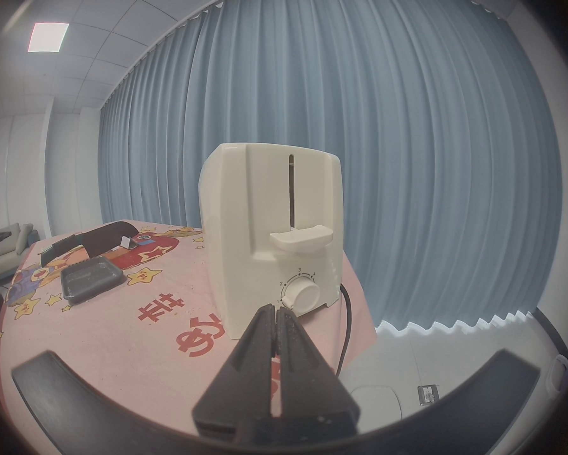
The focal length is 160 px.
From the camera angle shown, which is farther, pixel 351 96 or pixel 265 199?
pixel 351 96

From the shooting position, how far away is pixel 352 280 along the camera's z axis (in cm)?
32.5

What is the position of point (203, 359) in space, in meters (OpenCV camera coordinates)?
(-0.064, 0.109, 0.103)

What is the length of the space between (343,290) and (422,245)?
0.883 meters

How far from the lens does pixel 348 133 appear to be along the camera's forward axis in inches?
30.29

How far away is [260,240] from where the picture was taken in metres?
0.117

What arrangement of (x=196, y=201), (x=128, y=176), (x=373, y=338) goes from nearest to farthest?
(x=373, y=338), (x=196, y=201), (x=128, y=176)

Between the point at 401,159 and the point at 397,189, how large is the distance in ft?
0.499

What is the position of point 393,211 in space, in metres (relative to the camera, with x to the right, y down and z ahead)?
(0.577, -0.083, 0.777)

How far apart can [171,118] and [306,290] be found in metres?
1.670

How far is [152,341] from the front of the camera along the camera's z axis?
0.107m

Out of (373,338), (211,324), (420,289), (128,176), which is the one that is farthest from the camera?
(128,176)

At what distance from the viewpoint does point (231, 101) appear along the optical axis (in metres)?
0.863

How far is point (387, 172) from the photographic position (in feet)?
2.447

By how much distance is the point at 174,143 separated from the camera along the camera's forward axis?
1094 millimetres

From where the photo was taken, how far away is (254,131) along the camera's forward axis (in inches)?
34.36

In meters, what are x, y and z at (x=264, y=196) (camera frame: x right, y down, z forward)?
(-0.014, -0.022, 0.115)

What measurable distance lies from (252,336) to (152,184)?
186.6 cm

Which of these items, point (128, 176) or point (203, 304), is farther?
point (128, 176)

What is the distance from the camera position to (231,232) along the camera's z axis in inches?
4.27

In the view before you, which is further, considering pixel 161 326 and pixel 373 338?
pixel 373 338

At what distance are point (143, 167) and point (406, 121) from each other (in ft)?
7.350

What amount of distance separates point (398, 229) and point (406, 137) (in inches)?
18.85
